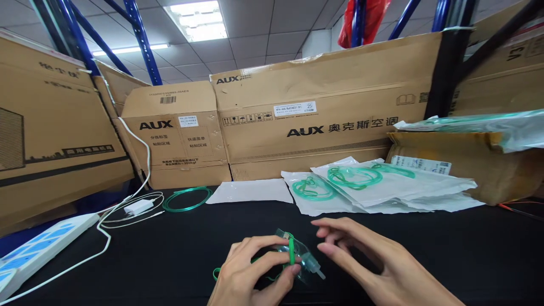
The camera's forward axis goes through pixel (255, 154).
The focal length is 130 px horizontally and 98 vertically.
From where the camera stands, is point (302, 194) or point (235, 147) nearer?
point (302, 194)

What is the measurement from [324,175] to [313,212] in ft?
0.672

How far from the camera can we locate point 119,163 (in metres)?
0.515

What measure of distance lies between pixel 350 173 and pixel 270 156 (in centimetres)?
27.2

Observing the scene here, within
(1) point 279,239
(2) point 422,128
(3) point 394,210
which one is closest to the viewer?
(1) point 279,239

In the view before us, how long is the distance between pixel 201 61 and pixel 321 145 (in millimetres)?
2790

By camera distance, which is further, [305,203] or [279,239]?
[305,203]

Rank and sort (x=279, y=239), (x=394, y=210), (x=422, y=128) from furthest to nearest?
(x=422, y=128) > (x=394, y=210) > (x=279, y=239)

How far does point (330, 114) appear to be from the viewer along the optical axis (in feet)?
1.514

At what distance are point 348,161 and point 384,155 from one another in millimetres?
153

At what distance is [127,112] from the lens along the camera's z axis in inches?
19.48

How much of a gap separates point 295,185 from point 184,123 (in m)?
0.489

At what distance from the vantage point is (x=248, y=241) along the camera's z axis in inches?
7.54

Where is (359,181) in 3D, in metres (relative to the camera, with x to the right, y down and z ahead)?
(0.309, 0.107, 0.396)

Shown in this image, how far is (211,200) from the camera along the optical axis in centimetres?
40.0

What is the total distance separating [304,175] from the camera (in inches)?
20.48

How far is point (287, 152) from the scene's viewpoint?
491mm

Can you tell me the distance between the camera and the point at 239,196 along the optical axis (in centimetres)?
41.6

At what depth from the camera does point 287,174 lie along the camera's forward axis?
0.524 m

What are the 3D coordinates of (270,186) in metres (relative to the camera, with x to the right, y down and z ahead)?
(0.056, 0.155, 0.472)

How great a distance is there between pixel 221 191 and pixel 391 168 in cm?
57.5

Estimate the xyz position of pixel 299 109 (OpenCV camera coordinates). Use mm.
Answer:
(157, -202, 462)

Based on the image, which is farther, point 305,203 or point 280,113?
point 280,113
